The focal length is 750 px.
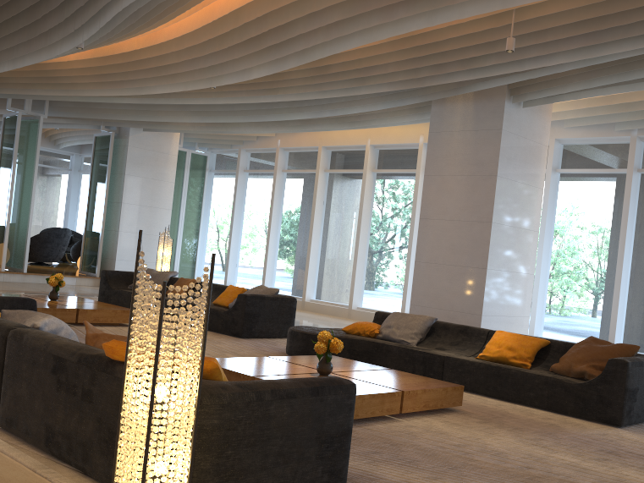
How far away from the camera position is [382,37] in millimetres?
7888

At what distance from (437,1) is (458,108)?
360cm

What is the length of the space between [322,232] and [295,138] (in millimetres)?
2205

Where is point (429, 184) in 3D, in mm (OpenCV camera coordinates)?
(1541, -813, 10695)

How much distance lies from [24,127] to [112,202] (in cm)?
232

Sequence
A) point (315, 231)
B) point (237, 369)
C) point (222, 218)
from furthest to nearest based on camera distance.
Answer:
point (222, 218) > point (315, 231) > point (237, 369)

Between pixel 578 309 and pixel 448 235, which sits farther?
pixel 578 309

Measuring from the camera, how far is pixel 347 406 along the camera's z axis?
361 centimetres

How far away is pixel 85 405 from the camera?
3.65 meters

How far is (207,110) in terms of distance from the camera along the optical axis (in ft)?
47.1

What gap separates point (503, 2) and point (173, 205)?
12849 mm

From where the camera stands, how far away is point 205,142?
1834cm

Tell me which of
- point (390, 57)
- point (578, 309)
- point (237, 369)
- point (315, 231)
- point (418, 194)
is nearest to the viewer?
point (237, 369)

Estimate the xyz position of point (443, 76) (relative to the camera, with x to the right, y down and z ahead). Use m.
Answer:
(1.52, -2.08, 9.41)

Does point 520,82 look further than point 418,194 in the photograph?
No

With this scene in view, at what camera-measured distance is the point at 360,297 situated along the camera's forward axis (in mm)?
15079

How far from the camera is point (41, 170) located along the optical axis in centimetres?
2345

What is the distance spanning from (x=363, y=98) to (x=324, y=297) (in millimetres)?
5362

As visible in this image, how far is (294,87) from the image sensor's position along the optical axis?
11480mm

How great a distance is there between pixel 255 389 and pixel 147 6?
6.49 metres

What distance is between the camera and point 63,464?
12.5 ft

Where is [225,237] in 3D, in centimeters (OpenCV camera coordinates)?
(-232, -10, 1848)

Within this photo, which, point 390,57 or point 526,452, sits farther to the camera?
point 390,57
